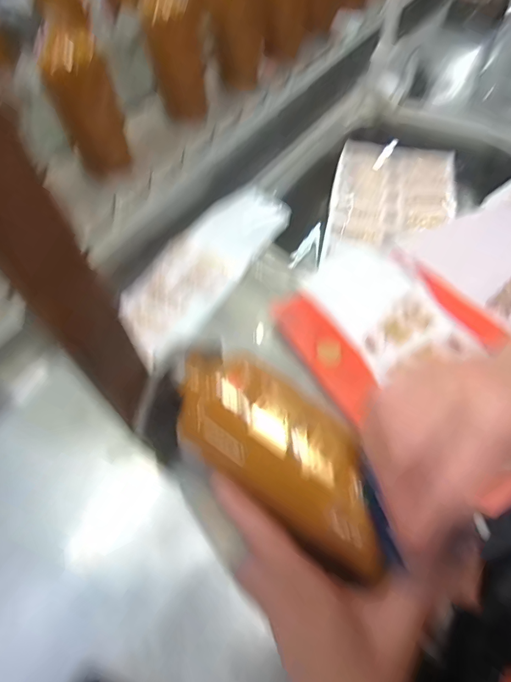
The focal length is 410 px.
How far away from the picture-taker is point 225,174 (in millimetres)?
635

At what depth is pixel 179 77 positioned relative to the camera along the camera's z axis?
62.8cm

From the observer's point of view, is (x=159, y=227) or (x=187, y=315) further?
(x=159, y=227)

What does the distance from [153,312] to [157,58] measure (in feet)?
1.315

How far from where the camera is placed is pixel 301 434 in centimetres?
25.9

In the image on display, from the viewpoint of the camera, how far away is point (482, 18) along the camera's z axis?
894 mm

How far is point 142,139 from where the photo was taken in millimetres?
625

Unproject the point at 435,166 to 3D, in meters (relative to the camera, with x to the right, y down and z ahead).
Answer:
(0.299, -0.289, 0.674)

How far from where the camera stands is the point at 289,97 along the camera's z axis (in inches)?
28.16

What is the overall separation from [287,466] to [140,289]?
34.1 centimetres

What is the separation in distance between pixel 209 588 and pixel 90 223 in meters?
0.449

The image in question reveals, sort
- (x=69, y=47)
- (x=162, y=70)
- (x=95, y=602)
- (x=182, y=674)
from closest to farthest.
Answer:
(x=182, y=674) < (x=95, y=602) < (x=69, y=47) < (x=162, y=70)

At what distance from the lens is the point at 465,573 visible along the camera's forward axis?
28.7 cm

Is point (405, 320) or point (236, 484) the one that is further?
point (405, 320)

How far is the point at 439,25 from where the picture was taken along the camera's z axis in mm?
936

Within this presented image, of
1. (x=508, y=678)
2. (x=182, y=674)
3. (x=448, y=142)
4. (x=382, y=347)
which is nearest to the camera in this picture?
(x=508, y=678)

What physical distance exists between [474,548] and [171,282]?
408mm

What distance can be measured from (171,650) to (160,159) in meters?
0.627

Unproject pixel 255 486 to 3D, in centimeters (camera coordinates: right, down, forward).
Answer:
(0.0, 9.3, 25.9)

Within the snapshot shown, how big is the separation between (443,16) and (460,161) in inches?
19.14

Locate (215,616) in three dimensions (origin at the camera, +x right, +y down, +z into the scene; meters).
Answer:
(-0.032, 0.219, 0.324)

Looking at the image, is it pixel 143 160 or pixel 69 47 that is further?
pixel 143 160

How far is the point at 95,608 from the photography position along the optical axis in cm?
32.2
